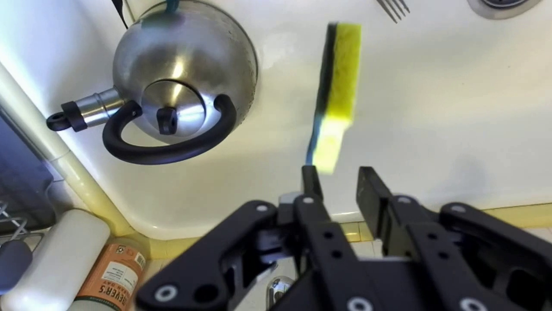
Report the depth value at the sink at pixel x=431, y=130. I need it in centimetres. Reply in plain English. The picture puts the sink at pixel x=431, y=130 at a depth of 50.0 centimetres.
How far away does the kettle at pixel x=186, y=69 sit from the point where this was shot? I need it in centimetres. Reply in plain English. In camera coordinates, the kettle at pixel x=186, y=69 has a depth of 37.5 centimetres.
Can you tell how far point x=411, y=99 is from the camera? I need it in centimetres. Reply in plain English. The depth of point x=411, y=99 is 48.3 centimetres.
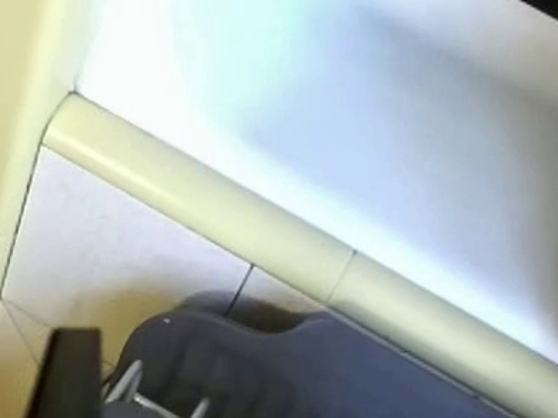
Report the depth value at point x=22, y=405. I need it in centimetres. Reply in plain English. The picture puts point x=22, y=405 at a depth of 57.3 centimetres.
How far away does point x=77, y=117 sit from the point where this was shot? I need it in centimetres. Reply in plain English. In camera coordinates, point x=77, y=117 has a depth of 45.9 centimetres.
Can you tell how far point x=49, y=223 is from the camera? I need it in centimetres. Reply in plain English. The depth of point x=49, y=223 is 48.5 centimetres.
